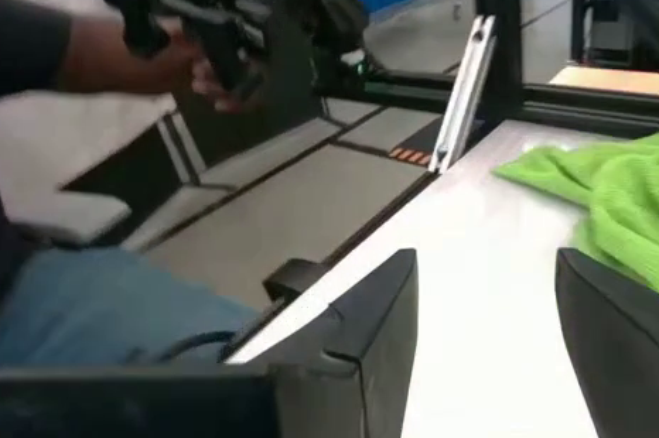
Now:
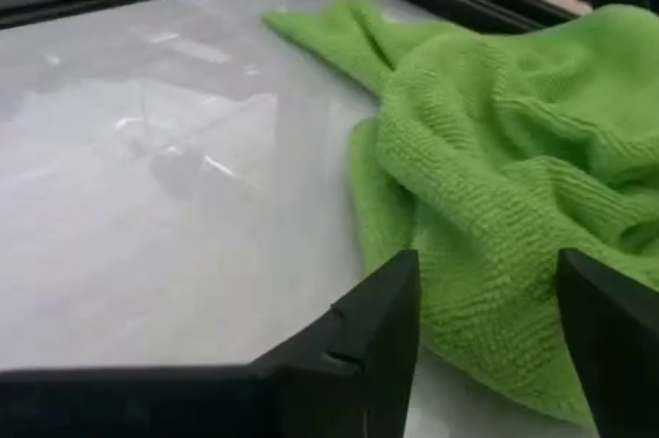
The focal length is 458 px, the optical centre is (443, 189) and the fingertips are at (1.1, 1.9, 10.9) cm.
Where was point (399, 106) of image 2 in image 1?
[602, 213]
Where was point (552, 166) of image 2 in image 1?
out of view
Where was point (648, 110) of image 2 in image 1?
out of view
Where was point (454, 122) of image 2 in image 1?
[632, 215]
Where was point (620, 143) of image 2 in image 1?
out of view
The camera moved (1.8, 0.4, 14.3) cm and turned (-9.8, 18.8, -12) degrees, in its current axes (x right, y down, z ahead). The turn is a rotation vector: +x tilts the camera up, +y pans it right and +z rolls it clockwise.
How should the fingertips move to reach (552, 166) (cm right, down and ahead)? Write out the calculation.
In image 1: out of view, so can't triangulate
Estimated depth ~ 13.4 cm
Right of the camera = (x - centre x) * depth / focal length = (552 - 443) * 13.4 / 458 = 3.2 cm
Down from the camera = (y - centre y) * depth / focal length = (166 - 189) * 13.4 / 458 = -0.7 cm
From the fingertips = (right, down, depth) - fingertips = (3.2, -0.7, 13.4) - (1.1, 1.9, 10.9) = (2.1, -2.6, 2.5) cm
Would the fingertips close on that exact spot? no
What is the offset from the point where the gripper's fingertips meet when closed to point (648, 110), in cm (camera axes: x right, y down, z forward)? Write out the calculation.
In image 1: out of view, so can't triangulate
Estimated depth ~ 16.5 cm
Right of the camera = (x - centre x) * depth / focal length = (648 - 443) * 16.5 / 458 = 7.4 cm
Down from the camera = (y - centre y) * depth / focal length = (110 - 189) * 16.5 / 458 = -2.8 cm
From the fingertips = (right, down, depth) - fingertips = (7.4, -2.8, 16.5) - (1.1, 1.9, 10.9) = (6.3, -4.7, 5.6) cm
Would the fingertips close on that exact spot? no
